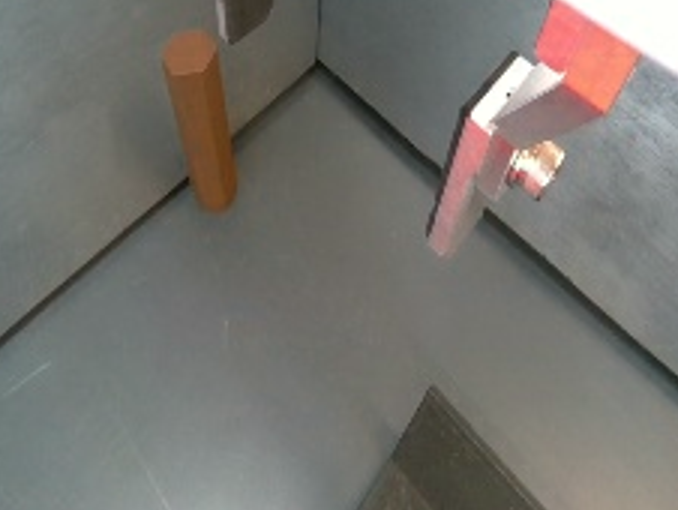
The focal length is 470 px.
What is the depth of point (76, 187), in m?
0.314
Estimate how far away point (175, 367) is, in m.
0.294
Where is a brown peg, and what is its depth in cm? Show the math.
Position in the image: (199, 124)
Endpoints: (178, 125), (226, 117)
Span in pixels = sqrt((226 - 178)^2 + (125 - 117)^2) = 49 px
True span: about 3.0 cm
Distance from the camera = focal length * true span / span in pixels = 470 * 3.0 / 49 = 28.8 cm
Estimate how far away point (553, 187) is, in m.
0.311
